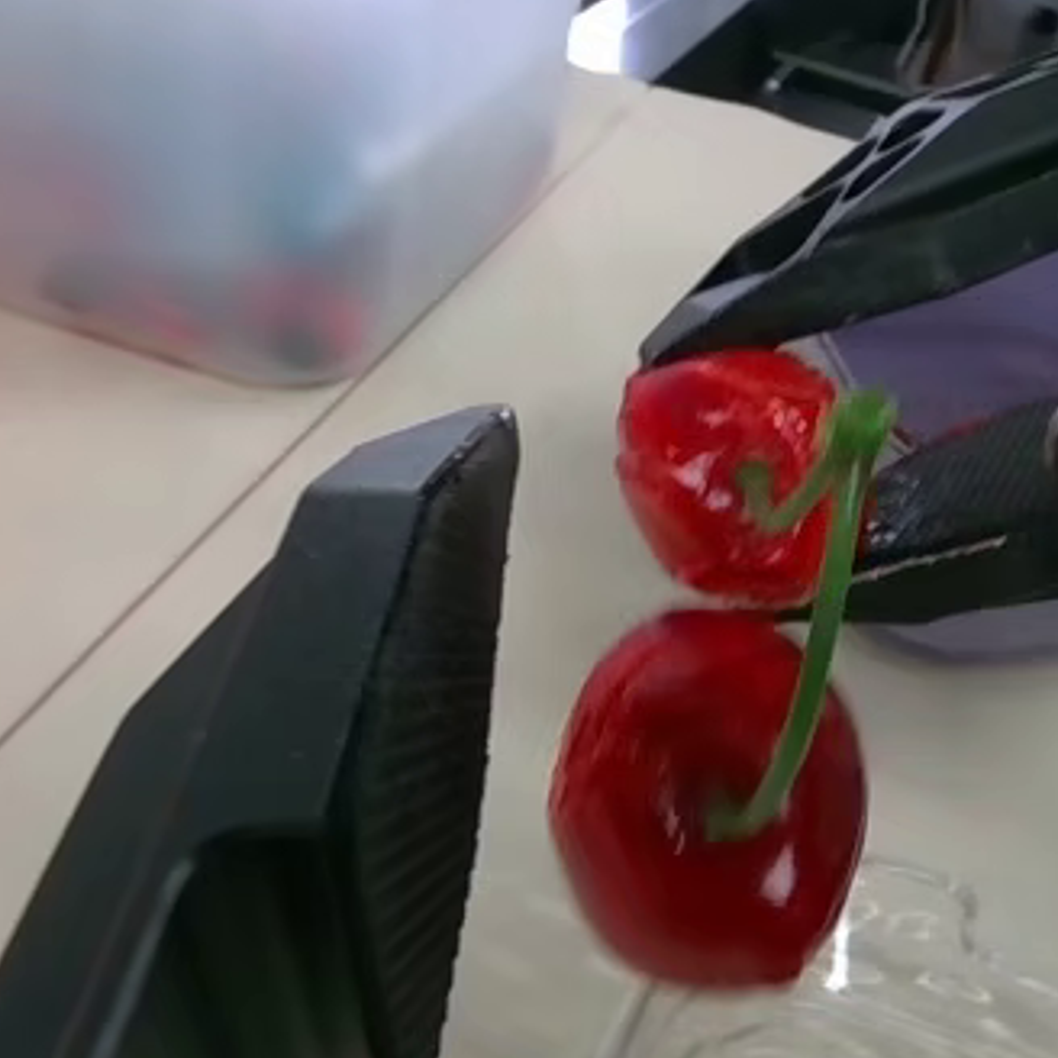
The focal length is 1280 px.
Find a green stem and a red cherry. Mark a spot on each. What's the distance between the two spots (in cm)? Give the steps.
Green stem: pixel (859, 424), depth ≈ 10.8 cm
Red cherry: pixel (682, 708), depth ≈ 10.2 cm
Gap in the image plane ≈ 2.7 cm
Depth gap = 10.8 - 10.2 = 0.6 cm
Straight-line distance = √(gap in the image plane² + depth gap²) = √(2.7² + 0.6²) = 2.8 cm
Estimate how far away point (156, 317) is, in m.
0.41
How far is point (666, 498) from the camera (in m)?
0.12
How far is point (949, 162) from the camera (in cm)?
11.8
